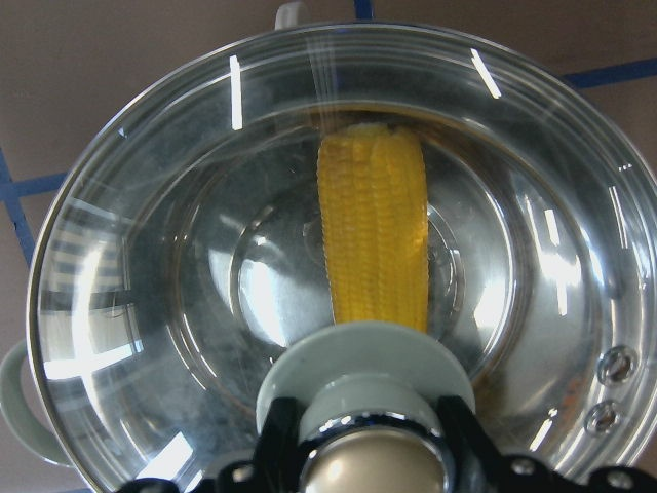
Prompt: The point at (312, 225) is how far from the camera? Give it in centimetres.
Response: 27.8 cm or so.

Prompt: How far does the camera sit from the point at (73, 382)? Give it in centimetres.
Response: Somewhere near 18.4 cm.

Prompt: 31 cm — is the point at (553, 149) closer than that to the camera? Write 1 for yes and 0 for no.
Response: 1

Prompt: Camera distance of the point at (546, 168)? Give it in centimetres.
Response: About 17.9 cm.

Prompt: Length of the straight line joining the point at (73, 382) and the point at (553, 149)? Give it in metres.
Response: Around 0.203 m, point to point.

